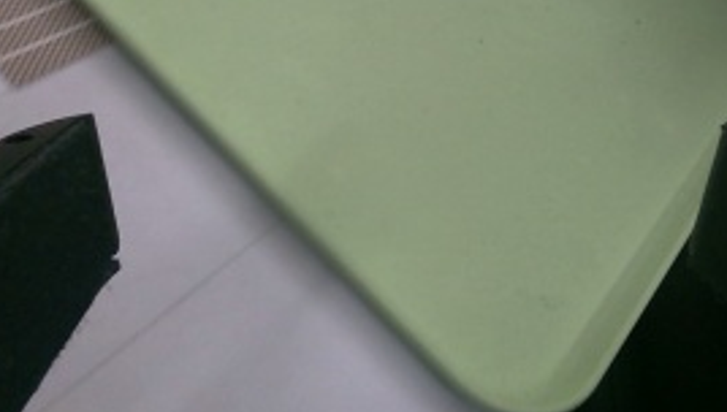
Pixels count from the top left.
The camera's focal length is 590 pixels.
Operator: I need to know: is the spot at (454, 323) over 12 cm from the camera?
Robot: Yes.
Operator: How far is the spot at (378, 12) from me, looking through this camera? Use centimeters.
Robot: ~25 cm.
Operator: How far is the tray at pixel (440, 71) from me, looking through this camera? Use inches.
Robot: ~10 in.
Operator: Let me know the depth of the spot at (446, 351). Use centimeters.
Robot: ~19 cm.
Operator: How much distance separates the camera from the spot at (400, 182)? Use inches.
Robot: ~9 in.
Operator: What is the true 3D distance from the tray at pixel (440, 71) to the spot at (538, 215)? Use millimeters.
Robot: ~73 mm.
